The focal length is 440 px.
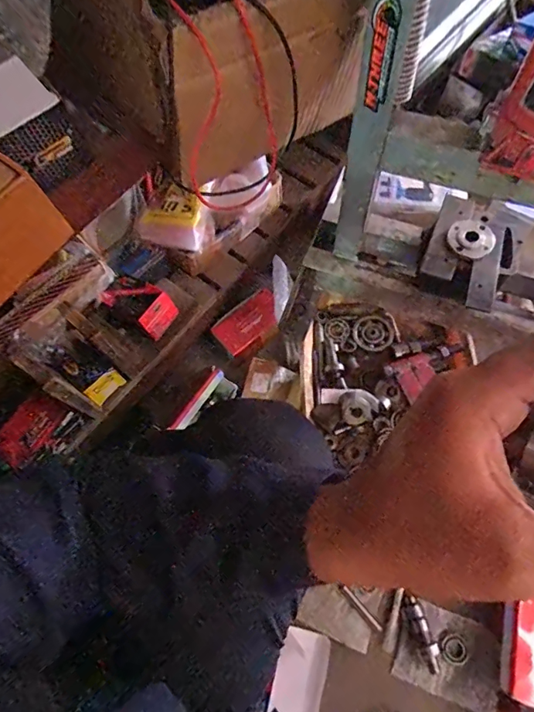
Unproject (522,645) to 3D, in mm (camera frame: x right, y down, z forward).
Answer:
(328, 371, 568)

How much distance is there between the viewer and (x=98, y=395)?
24.80 inches

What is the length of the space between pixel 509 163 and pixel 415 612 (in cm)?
58.5

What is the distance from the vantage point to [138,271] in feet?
2.26

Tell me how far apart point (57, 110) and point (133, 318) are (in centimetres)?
32.5

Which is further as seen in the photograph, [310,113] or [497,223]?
[497,223]

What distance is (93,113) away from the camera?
1.115 ft

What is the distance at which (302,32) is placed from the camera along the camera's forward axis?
0.35 m

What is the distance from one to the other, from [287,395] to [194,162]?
0.46m

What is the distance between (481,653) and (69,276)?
750mm

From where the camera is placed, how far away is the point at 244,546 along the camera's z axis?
0.50m

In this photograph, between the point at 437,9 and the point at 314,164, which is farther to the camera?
the point at 437,9

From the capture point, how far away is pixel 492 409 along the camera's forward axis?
17.4 centimetres

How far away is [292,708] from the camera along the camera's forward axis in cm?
57.7

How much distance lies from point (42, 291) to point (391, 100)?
442 millimetres

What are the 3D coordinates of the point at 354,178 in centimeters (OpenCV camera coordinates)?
(9.5, -19.4, 47.5)

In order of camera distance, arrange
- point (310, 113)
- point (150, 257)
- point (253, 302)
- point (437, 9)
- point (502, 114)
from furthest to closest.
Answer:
point (437, 9) > point (253, 302) > point (150, 257) > point (310, 113) > point (502, 114)

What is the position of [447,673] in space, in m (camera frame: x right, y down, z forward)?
(0.248, 0.437, 0.612)

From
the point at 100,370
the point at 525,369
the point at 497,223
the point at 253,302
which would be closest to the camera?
the point at 525,369

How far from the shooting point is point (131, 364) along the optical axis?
0.64m

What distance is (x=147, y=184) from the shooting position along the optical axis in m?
0.69

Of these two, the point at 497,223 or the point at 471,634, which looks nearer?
the point at 497,223

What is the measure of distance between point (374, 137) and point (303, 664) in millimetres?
664
